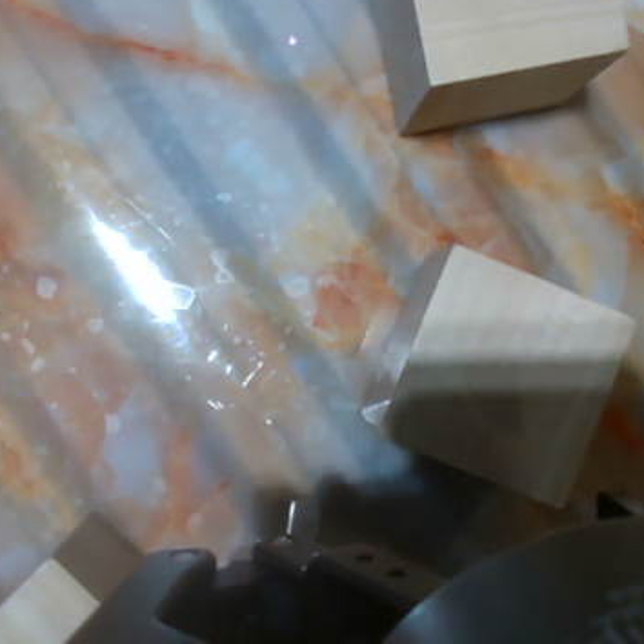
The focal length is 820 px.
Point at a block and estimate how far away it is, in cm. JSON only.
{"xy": [495, 51], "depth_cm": 23.7}
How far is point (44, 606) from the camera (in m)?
0.228
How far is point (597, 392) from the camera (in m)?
0.240
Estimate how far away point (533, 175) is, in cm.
29.7
